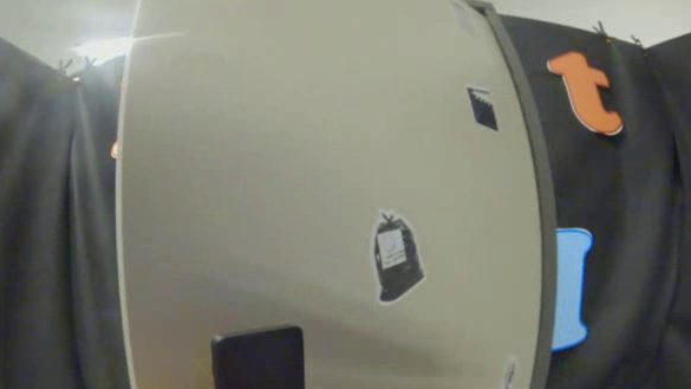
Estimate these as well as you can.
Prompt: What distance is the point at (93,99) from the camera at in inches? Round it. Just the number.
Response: 38

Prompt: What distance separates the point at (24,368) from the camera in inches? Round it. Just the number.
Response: 22

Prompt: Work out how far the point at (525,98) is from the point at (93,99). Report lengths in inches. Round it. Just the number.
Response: 45

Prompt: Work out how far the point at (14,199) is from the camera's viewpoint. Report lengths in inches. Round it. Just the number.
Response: 26

